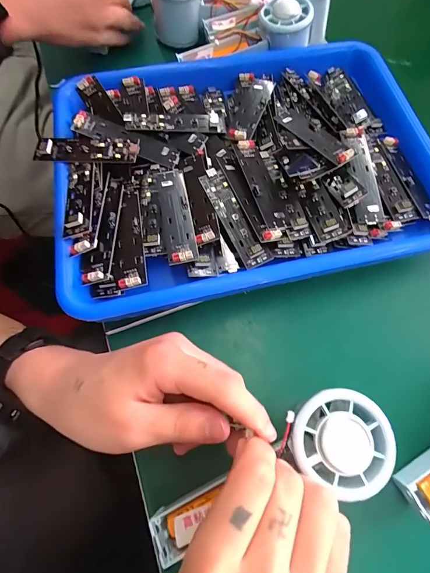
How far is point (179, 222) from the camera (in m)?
0.273
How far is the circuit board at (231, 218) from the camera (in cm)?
27.3
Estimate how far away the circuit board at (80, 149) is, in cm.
28.8
